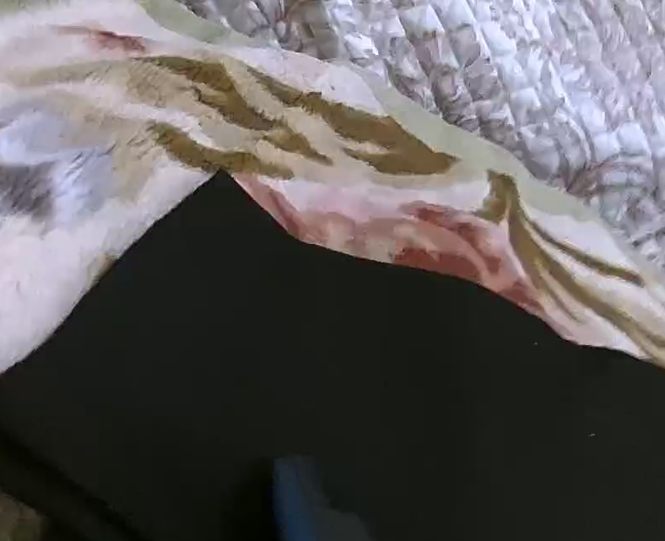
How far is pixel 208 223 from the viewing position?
0.18 metres

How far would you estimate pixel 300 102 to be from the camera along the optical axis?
0.30m

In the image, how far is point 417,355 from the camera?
0.573 feet

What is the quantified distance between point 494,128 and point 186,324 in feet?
1.37

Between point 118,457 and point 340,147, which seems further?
point 340,147

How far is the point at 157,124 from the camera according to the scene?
0.19 m

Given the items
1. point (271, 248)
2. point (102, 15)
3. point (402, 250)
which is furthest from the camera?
point (102, 15)

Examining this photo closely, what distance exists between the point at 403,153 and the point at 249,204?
18.9cm

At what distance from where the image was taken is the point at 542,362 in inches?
8.28

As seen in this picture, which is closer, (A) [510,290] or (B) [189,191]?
(B) [189,191]

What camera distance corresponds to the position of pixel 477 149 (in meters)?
0.42

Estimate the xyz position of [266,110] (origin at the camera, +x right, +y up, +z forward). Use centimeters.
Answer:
(-3.2, 8.6, 26.9)

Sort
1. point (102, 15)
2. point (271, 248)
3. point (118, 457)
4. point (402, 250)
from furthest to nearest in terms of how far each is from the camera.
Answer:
point (102, 15)
point (402, 250)
point (271, 248)
point (118, 457)

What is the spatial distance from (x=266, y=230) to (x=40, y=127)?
0.09 m

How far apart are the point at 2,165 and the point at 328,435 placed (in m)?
0.13

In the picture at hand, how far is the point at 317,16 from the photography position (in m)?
0.43

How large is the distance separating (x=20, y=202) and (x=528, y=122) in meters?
0.46

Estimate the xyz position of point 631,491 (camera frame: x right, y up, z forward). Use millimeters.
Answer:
(129, -81, 174)

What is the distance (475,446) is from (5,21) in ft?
0.99

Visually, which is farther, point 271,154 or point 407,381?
point 271,154

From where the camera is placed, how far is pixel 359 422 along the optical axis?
0.14 metres

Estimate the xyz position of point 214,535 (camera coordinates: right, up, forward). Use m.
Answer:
(-0.022, -0.054, 0.094)

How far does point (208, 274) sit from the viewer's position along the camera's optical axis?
0.16 meters
